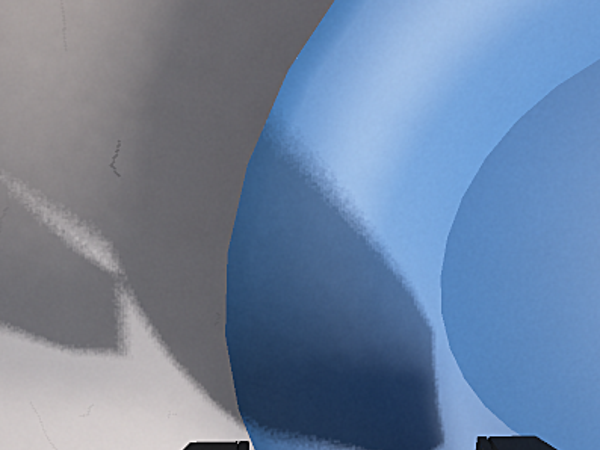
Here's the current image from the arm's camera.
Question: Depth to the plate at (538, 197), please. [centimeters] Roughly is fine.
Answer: around 9cm

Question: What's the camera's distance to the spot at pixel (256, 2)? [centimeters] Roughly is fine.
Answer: around 8cm

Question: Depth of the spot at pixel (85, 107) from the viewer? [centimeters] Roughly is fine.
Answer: around 9cm

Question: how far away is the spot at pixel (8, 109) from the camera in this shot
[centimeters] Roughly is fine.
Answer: around 9cm

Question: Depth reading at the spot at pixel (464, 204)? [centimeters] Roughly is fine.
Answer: around 9cm

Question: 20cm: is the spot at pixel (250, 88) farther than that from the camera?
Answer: no

